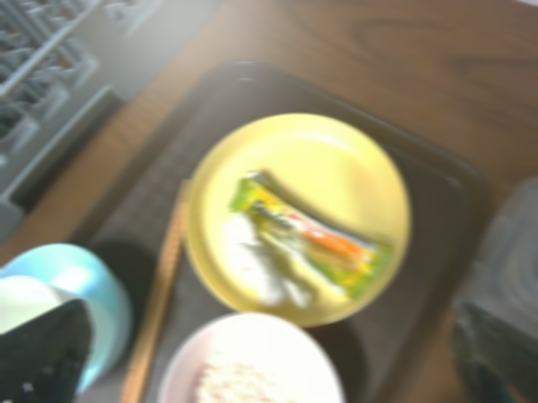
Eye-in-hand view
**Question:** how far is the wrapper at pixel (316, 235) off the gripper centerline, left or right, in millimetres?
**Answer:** 40 mm right.

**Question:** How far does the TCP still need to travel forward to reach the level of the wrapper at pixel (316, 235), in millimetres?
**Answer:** 192 mm.

